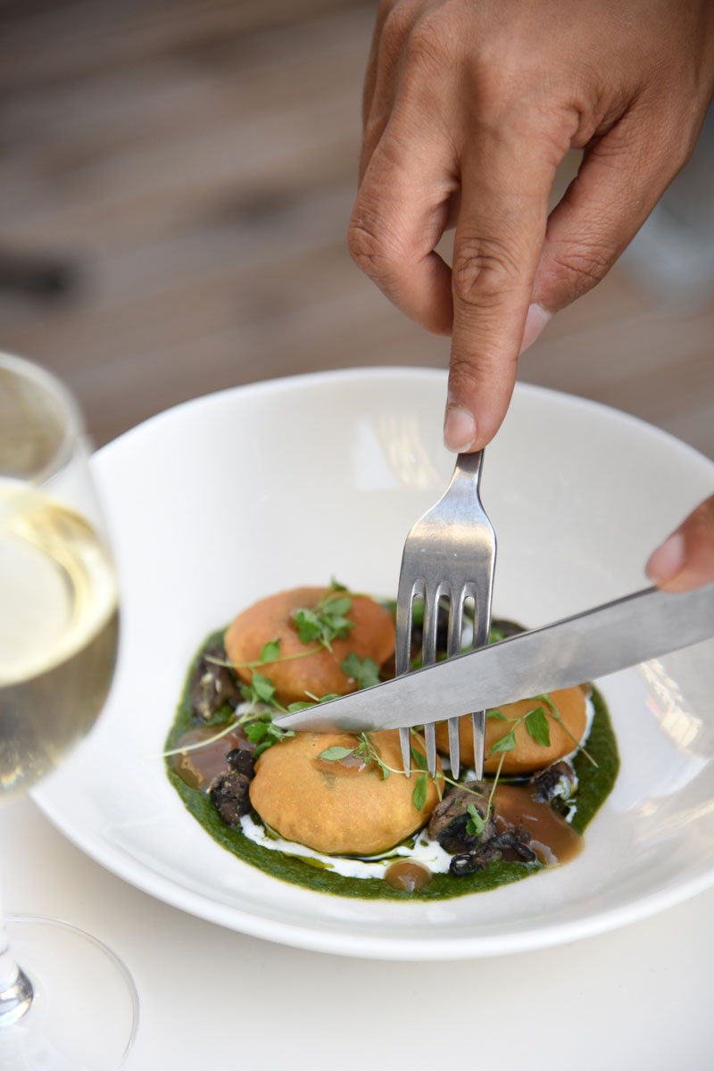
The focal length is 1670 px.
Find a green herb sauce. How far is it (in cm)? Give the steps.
Location: (377, 887)
Endpoints: (200, 823), (599, 807)
Span in the image = √((599 - 200)² + (823 - 807)²) = 399 px
Real span ≈ 10.3 cm
Depth = focal length × real span / span in the image = 1670 × 10.3 / 399 = 43.1 cm
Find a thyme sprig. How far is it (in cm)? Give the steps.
Location: (386, 770)
Endpoints: (322, 751), (492, 796)
Span in the image = √((492 - 322)² + (796 - 751)²) = 176 px
Real span ≈ 4.6 cm
Depth = focal length × real span / span in the image = 1670 × 4.6 / 176 = 43.6 cm
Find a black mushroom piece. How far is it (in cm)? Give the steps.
Location: (474, 842)
Endpoints: (436, 804), (527, 862)
Span in the image = √((527 - 436)² + (862 - 804)²) = 108 px
Real span ≈ 2.8 cm
Depth = focal length × real span / span in the image = 1670 × 2.8 / 108 = 43.3 cm
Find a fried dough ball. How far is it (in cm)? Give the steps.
Location: (338, 793)
Endpoints: (251, 783), (433, 809)
Span in the image = √((433 - 251)² + (809 - 783)²) = 184 px
Real span ≈ 4.8 cm
Depth = focal length × real span / span in the image = 1670 × 4.8 / 184 = 43.6 cm
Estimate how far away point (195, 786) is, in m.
0.451
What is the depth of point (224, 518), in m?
0.552
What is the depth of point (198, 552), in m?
0.541
